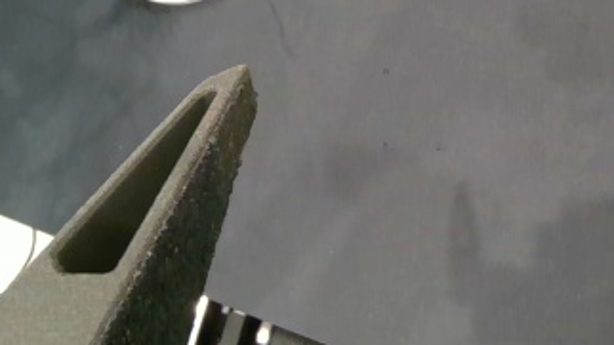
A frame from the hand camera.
Question: Checking: how far is point x=147, y=265 from my camera right now in mm?
Answer: 86 millimeters

Question: What's the depth to point x=81, y=254 in mm?
Answer: 91 millimeters

Question: Give me the range from the camera to point x=550, y=307. In mm, please.
Answer: 330 millimeters

Question: What is the distance between the camera and point x=429, y=265 in mm?
Answer: 358 millimeters

Question: From where this photo was taken, how far away is point x=479, y=182 in mm?
Answer: 347 millimeters

